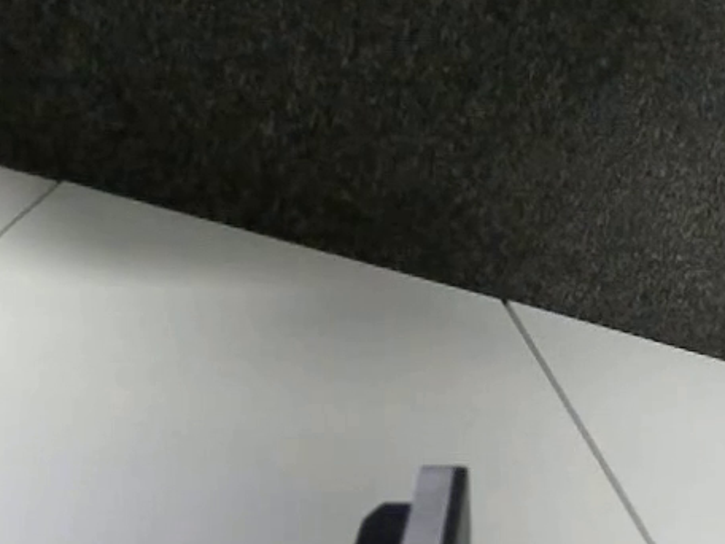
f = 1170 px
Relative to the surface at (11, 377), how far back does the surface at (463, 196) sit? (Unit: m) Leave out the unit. 0.79
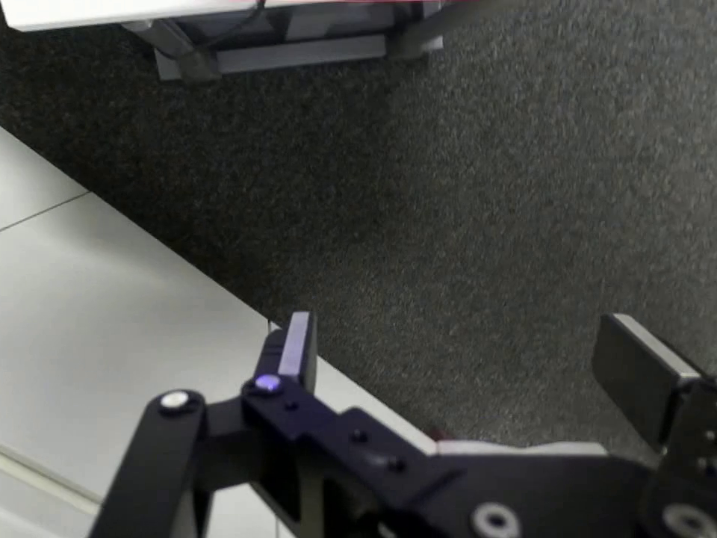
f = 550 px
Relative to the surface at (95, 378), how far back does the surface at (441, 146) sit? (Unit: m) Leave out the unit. 0.92
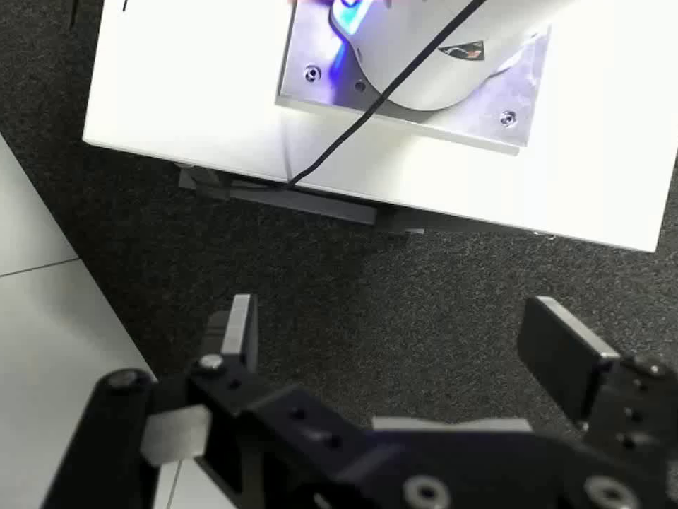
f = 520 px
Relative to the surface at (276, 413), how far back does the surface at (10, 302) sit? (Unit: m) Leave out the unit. 0.67
